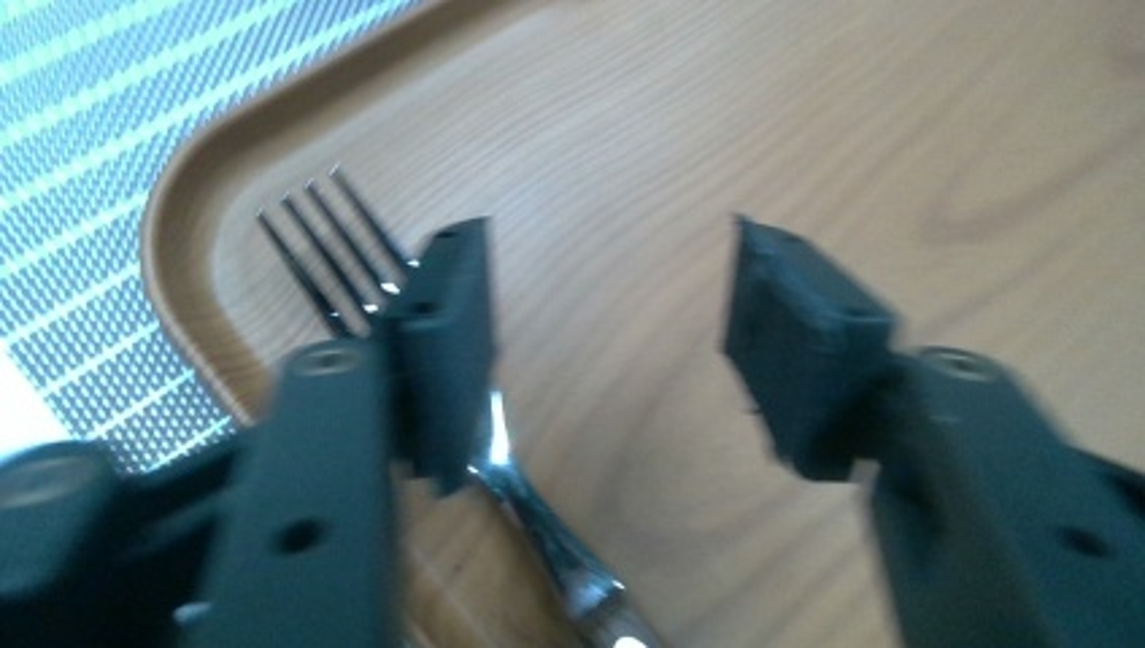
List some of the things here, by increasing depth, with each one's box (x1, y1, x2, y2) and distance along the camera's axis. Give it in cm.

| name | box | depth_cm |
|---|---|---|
| blue woven placemat | [0, 0, 416, 473] | 12.7 |
| metal fork | [257, 167, 662, 648] | 13.1 |
| brown wooden tray | [143, 0, 1145, 648] | 17.3 |

